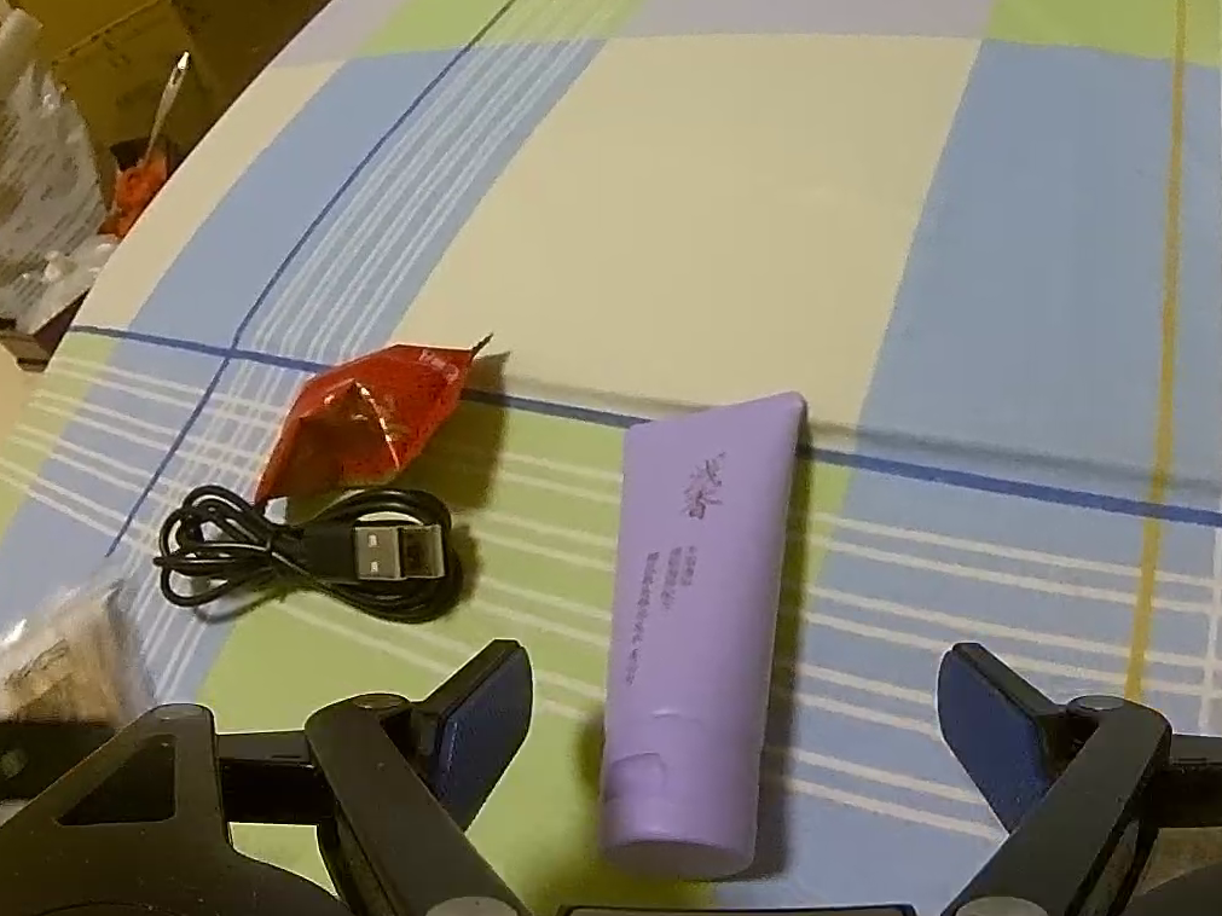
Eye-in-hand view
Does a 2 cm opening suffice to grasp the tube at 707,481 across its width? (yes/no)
no
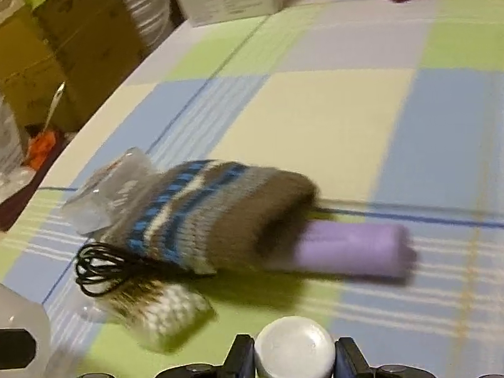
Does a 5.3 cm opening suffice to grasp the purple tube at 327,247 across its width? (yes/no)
yes
